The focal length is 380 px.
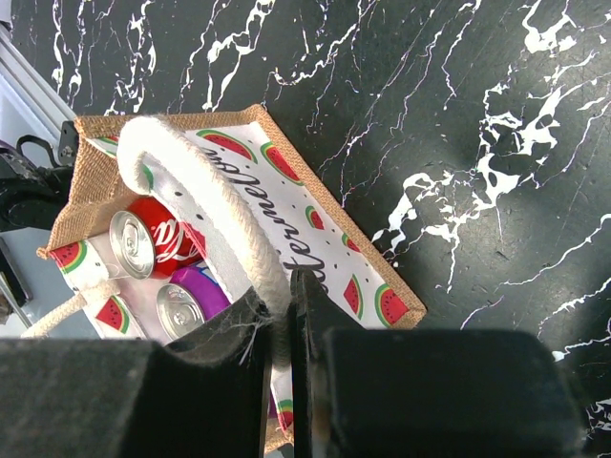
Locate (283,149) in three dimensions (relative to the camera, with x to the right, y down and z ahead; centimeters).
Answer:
(-2.0, -7.0, 31.7)

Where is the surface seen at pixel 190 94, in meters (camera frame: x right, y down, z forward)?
(-0.113, -0.134, 0.364)

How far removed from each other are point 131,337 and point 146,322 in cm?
1.6

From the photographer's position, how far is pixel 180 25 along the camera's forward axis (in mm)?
347

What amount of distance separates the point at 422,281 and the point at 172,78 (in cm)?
30.5

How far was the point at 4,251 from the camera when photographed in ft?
2.447

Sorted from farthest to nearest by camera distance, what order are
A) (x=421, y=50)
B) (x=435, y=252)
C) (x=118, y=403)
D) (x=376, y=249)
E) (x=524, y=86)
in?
(x=376, y=249)
(x=435, y=252)
(x=421, y=50)
(x=524, y=86)
(x=118, y=403)

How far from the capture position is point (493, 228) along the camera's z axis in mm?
250

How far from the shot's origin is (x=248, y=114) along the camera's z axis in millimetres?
321

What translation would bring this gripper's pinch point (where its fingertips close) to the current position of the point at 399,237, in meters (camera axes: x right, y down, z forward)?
(0.079, -0.013, 0.138)

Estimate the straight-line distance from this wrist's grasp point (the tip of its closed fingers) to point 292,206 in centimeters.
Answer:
13.5

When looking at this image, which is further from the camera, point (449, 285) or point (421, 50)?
point (449, 285)

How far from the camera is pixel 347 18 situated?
0.264m

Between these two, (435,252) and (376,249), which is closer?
(435,252)

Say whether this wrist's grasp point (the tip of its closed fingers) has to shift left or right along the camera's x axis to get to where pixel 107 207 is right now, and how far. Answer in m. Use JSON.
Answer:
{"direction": "left", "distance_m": 0.130}

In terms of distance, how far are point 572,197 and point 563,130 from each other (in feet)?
0.130

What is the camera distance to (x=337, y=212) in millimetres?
305

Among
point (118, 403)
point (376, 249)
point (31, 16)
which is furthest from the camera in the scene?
point (31, 16)

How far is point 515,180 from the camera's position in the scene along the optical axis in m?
0.235

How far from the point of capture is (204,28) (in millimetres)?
333

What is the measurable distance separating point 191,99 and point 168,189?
8.53 inches

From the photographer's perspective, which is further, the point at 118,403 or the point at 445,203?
the point at 445,203

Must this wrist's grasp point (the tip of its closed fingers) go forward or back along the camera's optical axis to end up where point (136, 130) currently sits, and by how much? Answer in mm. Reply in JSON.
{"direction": "back", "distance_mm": 36}

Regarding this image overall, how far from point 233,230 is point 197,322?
183 mm

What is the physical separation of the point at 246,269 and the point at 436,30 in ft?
0.715

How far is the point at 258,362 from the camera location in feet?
0.320

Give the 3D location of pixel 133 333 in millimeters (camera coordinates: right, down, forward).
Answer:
(-135, 78, 290)
